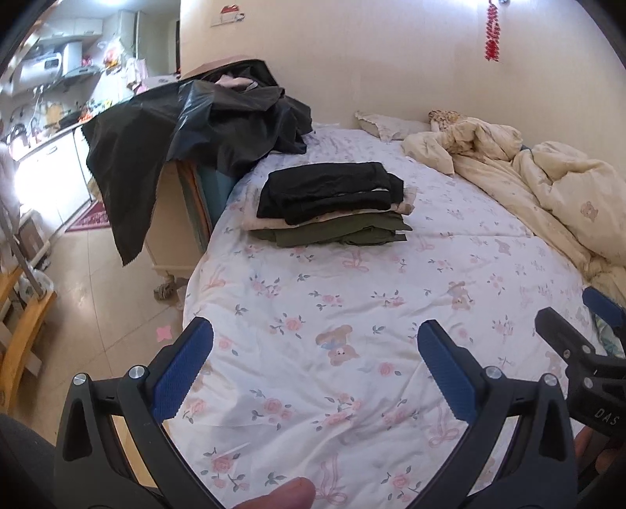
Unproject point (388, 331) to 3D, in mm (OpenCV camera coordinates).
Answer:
(105, 113, 316)

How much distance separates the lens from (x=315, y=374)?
10.17 inches

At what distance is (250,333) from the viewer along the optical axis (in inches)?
11.24

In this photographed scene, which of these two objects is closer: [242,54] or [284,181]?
[284,181]

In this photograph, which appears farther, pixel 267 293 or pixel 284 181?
pixel 284 181

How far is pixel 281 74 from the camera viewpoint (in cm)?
119.2

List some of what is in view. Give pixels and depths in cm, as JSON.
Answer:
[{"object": "folded pants", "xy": [332, 188], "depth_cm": 42.9}, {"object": "floral bedsheet", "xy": [352, 282], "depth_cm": 39.1}]

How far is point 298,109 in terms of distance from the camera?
89.2 centimetres

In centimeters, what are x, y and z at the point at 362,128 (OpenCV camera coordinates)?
(30.8, -77.9, 137.3)

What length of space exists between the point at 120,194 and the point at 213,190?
0.271m

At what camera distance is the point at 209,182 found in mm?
421

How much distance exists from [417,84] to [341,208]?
150.2 centimetres

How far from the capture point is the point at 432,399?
23.0cm

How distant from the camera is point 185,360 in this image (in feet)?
0.260

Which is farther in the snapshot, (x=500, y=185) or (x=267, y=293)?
(x=500, y=185)

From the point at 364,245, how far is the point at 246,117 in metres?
0.482

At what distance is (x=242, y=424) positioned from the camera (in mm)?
193

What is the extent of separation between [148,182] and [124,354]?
67.1cm
